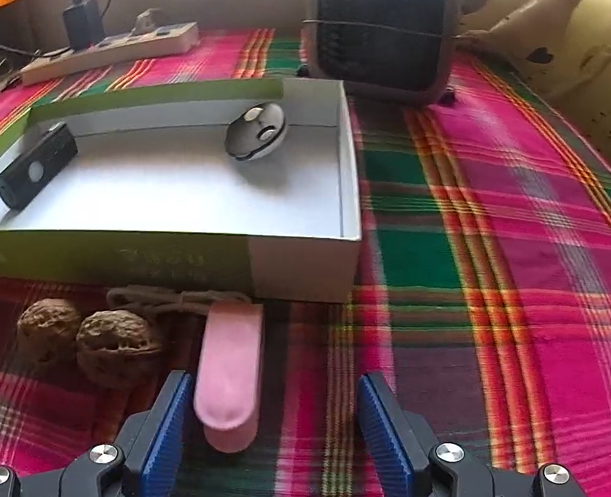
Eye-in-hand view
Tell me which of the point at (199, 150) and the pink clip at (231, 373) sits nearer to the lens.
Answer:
the pink clip at (231, 373)
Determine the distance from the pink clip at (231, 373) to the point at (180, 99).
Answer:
20.1 cm
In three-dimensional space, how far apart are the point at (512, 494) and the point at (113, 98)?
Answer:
29.6 cm
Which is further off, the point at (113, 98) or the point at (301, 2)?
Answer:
the point at (301, 2)
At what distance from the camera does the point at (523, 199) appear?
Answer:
21.1 cm
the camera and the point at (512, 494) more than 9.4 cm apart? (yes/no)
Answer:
no
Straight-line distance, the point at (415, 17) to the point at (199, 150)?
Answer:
18.2 cm
